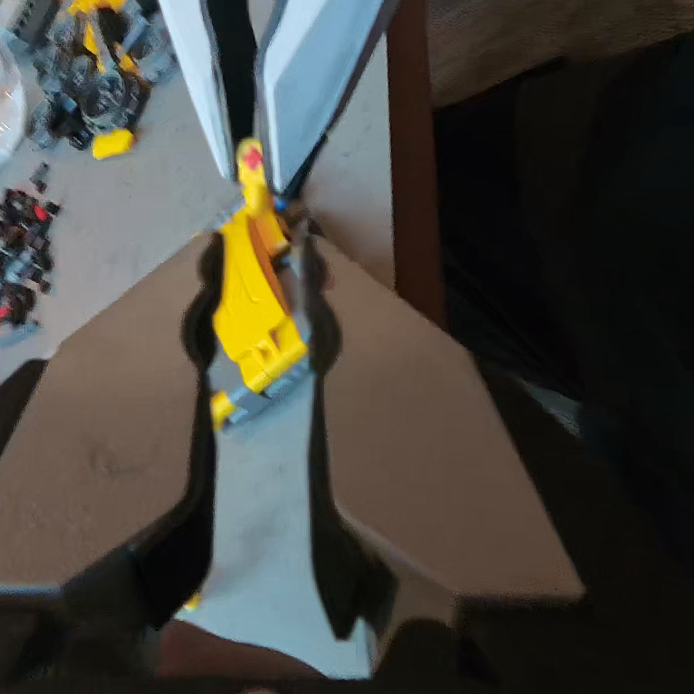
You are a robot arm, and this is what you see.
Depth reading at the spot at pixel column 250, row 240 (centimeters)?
20
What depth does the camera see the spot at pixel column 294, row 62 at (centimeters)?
11
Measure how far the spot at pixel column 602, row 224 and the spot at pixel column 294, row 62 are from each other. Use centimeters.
19
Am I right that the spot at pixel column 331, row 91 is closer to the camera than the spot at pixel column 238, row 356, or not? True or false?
true
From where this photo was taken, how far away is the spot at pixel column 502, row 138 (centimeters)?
31
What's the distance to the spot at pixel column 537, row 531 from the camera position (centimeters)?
8
